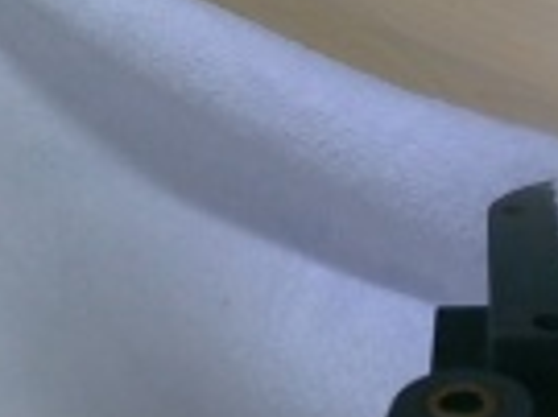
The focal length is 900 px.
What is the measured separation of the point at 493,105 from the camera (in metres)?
0.352

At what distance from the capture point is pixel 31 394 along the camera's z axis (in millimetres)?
301

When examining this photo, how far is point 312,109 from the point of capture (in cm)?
18.9

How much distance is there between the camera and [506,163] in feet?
0.511

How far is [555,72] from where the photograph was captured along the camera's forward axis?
0.350 m

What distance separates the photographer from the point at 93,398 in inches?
10.94

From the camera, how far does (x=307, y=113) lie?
18.9 centimetres

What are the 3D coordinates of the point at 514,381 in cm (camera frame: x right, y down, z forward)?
(1.9, 1.4, 7.0)

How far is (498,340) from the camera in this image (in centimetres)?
7.7

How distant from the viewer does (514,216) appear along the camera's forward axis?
0.104m
